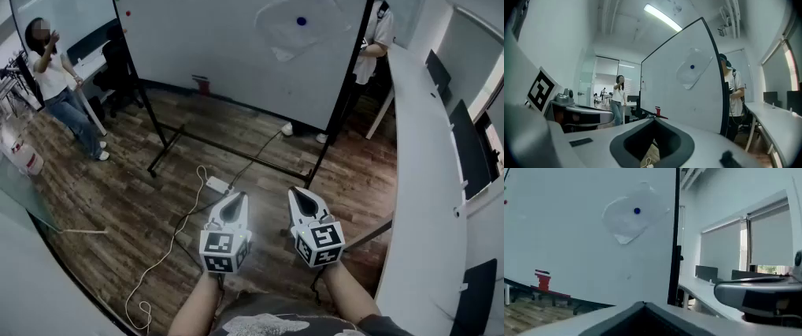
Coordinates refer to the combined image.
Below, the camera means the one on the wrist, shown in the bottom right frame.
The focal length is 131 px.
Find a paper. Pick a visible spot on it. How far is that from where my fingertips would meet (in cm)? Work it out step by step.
Where the fingertips would meet: at (651, 299), depth ~ 11.0 cm
Paper: at (630, 220), depth ~ 60.8 cm
Ahead = object depth - fingertip depth = 60.8 - 11.0 = 49.8 cm
Right of the fingertips ~ -6.4 cm
Down from the fingertips ~ -13.9 cm
Distance = sqrt(ahead**2 + right**2 + down**2) = sqrt(49.8**2 + (-6.4)**2 + (-13.9)**2) = 52.1 cm
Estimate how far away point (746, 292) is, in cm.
11.4
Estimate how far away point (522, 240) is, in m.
0.575
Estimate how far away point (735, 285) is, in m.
0.127
